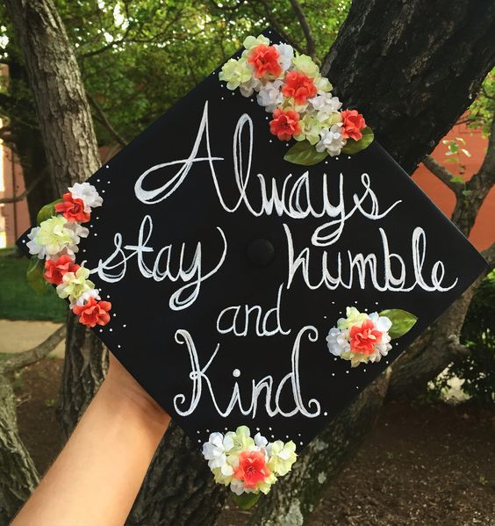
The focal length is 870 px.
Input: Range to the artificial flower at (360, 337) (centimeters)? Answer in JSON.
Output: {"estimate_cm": 61}
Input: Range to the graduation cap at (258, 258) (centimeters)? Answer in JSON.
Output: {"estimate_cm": 62}
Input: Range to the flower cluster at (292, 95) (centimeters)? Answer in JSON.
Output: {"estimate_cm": 62}
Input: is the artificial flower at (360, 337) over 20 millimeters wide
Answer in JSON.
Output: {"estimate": true}
